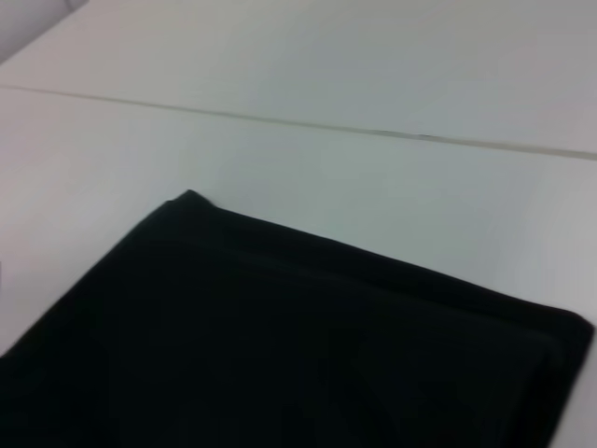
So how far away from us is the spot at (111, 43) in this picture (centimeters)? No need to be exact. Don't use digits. sixty-five centimetres
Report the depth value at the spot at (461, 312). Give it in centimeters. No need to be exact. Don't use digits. twenty-six centimetres
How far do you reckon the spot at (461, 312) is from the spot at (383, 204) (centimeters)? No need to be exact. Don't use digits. nine centimetres
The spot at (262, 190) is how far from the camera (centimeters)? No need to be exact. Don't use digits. thirty-seven centimetres
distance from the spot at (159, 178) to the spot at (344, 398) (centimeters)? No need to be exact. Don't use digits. twenty-four centimetres
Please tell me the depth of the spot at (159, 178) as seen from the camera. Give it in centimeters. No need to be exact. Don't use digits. forty-two centimetres
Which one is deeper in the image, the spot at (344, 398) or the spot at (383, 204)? the spot at (383, 204)
